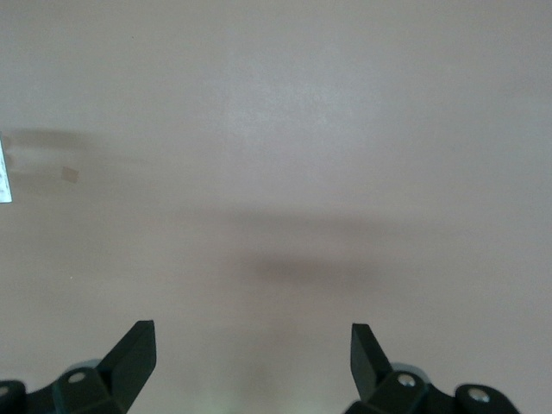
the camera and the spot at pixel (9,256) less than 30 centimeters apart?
no
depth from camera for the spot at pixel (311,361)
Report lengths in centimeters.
61.8 centimeters
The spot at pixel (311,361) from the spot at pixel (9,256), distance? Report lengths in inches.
23.8 inches
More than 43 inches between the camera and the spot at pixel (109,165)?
no
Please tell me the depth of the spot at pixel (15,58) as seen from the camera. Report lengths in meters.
0.567 meters
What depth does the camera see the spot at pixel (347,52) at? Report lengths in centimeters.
52.6 centimeters
